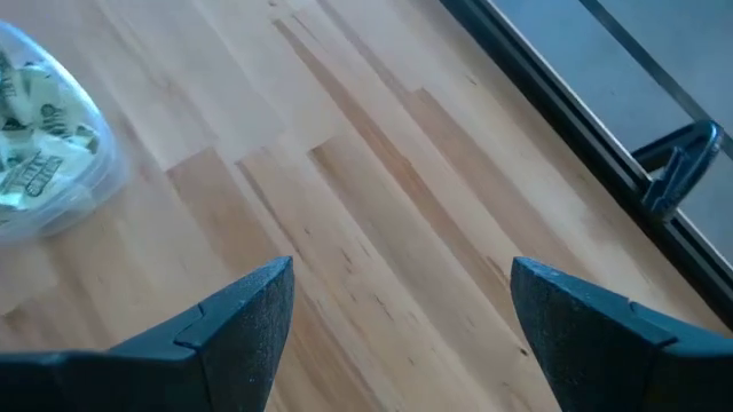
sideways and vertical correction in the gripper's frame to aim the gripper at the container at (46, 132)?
20.4 cm left, 2.1 cm up
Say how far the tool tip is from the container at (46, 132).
approx. 23.9 cm
